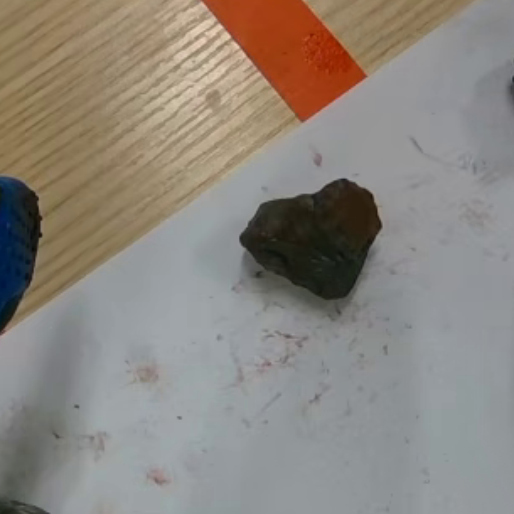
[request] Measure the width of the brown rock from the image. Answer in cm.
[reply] about 2.3 centimeters
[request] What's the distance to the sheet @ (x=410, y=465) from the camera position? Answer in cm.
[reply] about 13.7 centimeters
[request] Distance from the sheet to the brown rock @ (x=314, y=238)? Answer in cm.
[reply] about 5.2 centimeters
